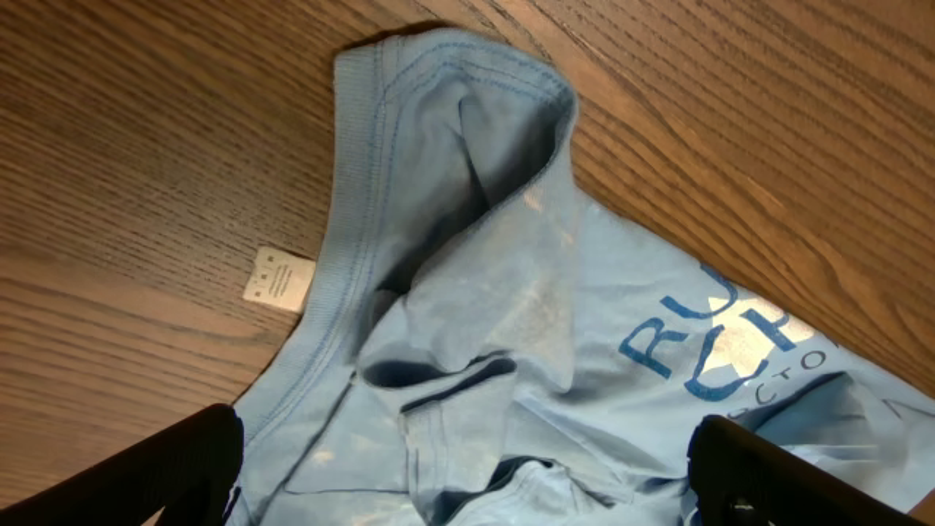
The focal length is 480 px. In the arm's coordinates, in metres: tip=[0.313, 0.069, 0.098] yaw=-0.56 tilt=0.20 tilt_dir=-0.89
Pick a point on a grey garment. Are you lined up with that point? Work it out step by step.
Grey garment: at (517, 349)
Going straight down, the gripper lands at: (417, 217)
Offset right in the picture ≈ 0.039 m
Offset up in the picture ≈ -0.059 m
Picture right, in the arm's axes = (cos(yaw), sin(yaw)) = (cos(-0.56), sin(-0.56)) = (0.847, -0.531)
Picture up, in the arm's axes = (-sin(yaw), cos(yaw)) = (0.531, 0.847)
Move = offset right × picture right + offset up × picture up = 0.039 × (0.847, -0.531) + (-0.059) × (0.531, 0.847) = (0.002, -0.071) m
Target = tip + move = (0.313, 0.069) + (0.002, -0.071) = (0.315, -0.002) m
Length of the move = √(0.002² + (-0.071)²) = 0.071 m
Lined up (within 0.02 m)? 0.071 ≥ 0.02, so no
